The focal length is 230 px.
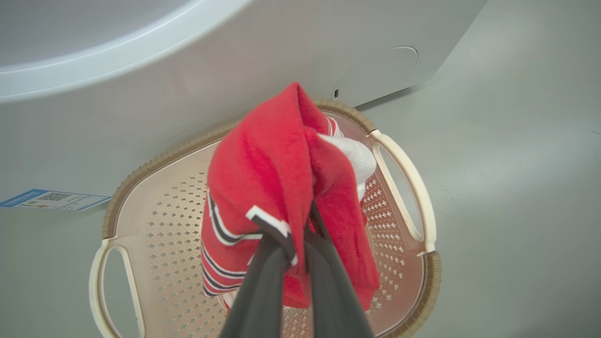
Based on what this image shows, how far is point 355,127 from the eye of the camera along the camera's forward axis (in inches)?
8.33

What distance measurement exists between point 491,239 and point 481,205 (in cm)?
5.7

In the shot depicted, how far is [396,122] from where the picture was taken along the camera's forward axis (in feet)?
1.275

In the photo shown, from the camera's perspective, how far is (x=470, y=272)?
0.360 metres

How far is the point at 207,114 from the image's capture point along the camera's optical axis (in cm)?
22.7

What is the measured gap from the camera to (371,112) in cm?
38.8

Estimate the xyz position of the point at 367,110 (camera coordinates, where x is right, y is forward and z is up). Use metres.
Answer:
(0.113, 0.389, 0.118)

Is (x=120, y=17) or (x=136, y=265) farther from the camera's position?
(x=136, y=265)

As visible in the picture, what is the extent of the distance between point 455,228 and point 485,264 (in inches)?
2.99

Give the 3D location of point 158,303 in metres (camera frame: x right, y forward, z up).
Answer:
(-0.146, 0.229, -0.126)

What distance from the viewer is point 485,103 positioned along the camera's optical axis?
1.349 ft

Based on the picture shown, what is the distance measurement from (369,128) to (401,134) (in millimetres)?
218

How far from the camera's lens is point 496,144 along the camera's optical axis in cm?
40.0

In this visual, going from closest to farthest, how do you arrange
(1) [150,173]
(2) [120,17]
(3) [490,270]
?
1. (2) [120,17]
2. (1) [150,173]
3. (3) [490,270]

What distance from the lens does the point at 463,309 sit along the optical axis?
13.72 inches

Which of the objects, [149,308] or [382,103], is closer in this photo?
[149,308]

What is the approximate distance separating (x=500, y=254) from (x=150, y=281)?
1.660 feet

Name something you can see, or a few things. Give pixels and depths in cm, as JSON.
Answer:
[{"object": "basket", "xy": [160, 221], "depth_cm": 26.2}]
